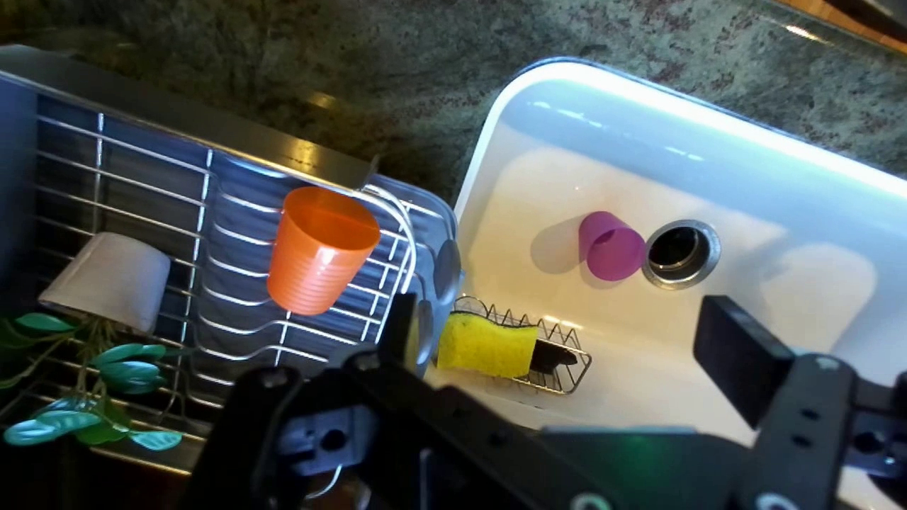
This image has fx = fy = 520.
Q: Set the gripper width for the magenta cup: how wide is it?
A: 10.0 centimetres.
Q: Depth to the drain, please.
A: 78.1 centimetres.
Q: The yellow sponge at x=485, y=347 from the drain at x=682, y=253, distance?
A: 35.6 centimetres.
